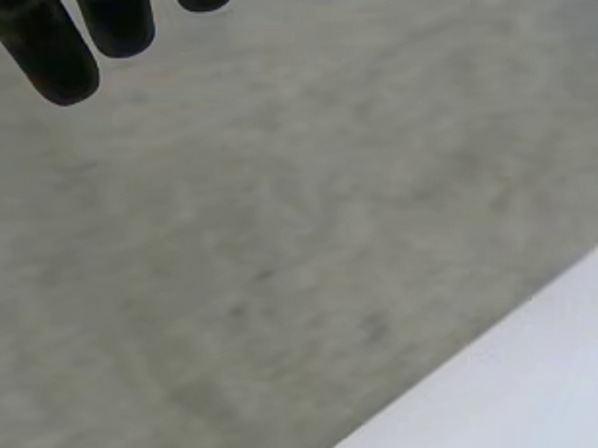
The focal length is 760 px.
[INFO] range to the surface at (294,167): 0.71 m
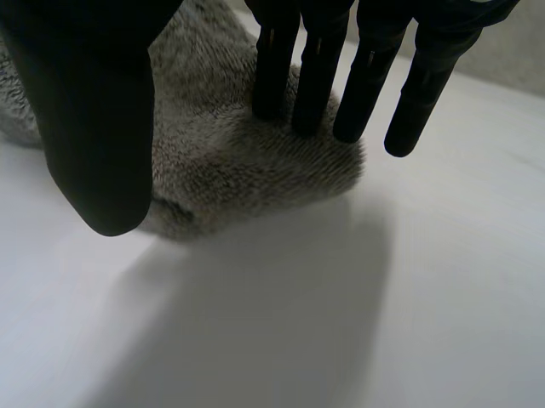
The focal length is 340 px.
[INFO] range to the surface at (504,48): 0.59 m
